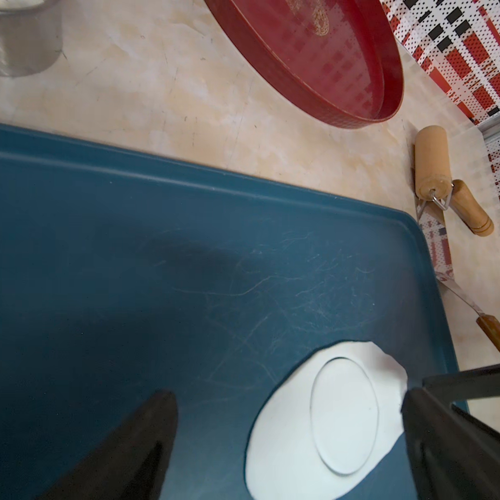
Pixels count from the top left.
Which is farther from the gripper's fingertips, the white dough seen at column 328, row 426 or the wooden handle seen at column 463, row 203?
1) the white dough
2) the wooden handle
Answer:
2
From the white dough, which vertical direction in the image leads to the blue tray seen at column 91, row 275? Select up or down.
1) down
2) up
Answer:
2
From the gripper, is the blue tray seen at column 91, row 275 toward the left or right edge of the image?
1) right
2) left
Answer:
2
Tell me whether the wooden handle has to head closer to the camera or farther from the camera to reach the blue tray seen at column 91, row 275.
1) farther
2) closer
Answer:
2
